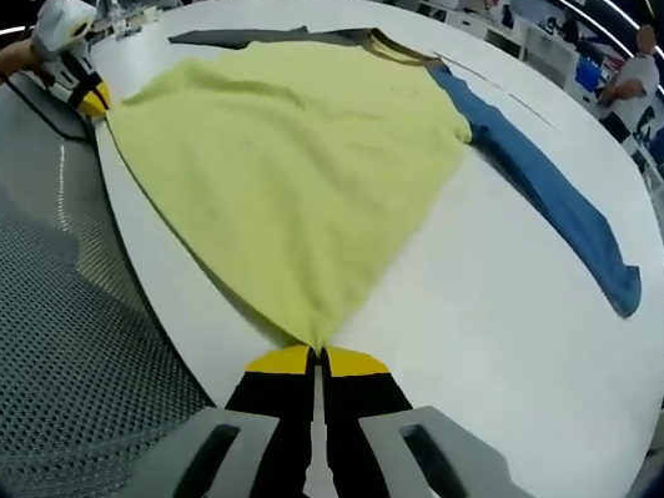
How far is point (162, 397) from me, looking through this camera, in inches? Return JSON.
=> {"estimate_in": 4}
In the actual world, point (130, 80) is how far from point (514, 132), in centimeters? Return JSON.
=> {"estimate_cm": 59}
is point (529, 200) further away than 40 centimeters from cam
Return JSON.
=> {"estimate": false}
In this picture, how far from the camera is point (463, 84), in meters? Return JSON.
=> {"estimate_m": 0.30}
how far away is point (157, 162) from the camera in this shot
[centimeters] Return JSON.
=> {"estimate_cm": 18}
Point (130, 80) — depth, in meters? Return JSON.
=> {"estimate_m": 0.28}
